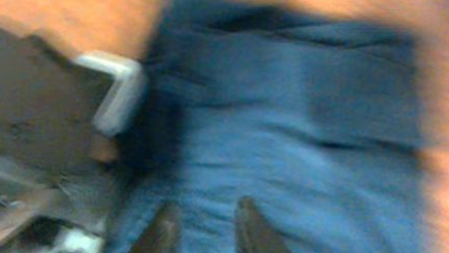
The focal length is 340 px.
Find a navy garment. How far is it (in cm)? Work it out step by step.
Location: (278, 121)
Edges: (125, 135), (417, 159)
Span in the image = √((417 - 125)² + (159 - 135)²) = 293 px
Real span ≈ 23.5 cm
Distance = focal length × real span / span in the image = 340 × 23.5 / 293 = 27.3 cm
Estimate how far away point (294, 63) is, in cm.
27.5
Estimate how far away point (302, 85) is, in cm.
27.2
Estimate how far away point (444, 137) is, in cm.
25.3
